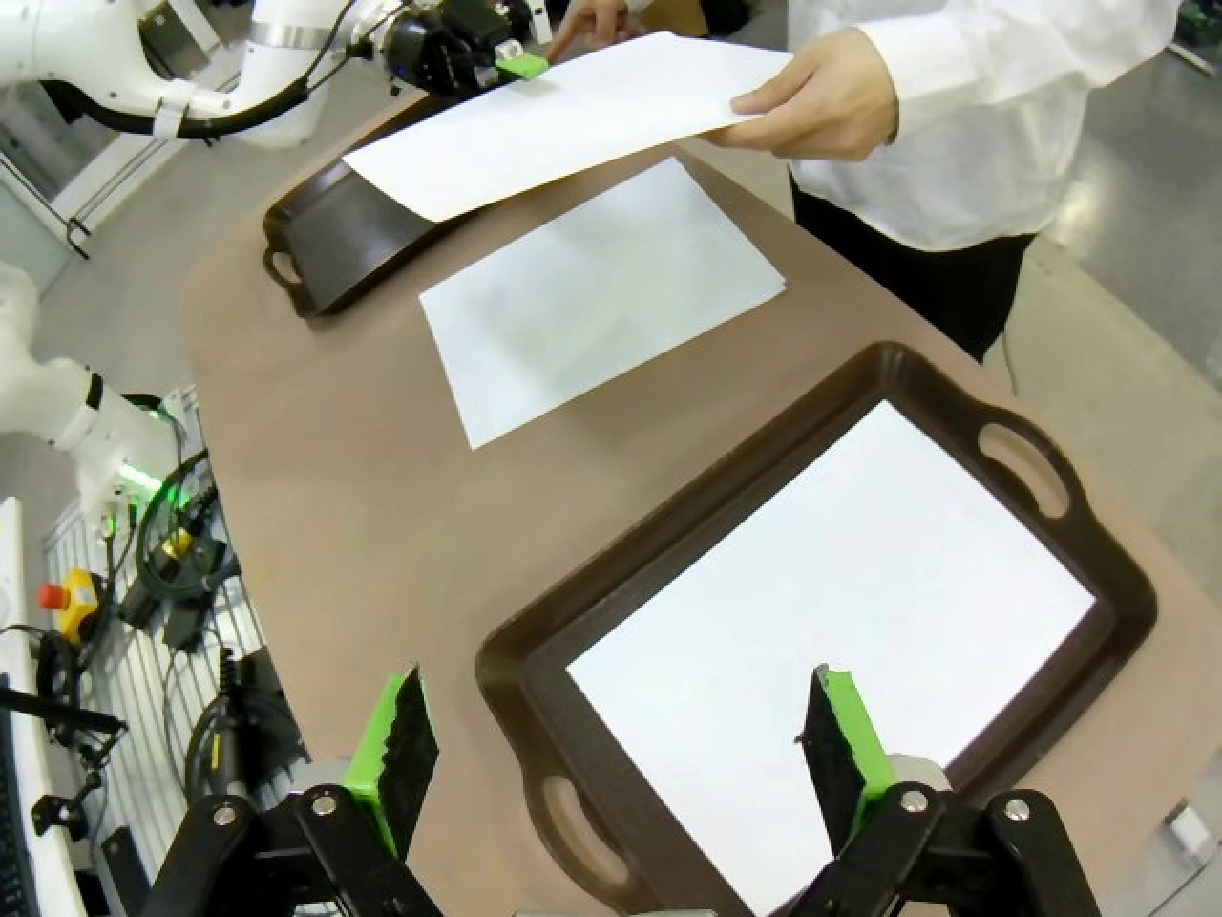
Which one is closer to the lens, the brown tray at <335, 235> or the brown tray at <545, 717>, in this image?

The brown tray at <545, 717>.

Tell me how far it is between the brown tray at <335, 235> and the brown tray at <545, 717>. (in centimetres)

63.1 centimetres.

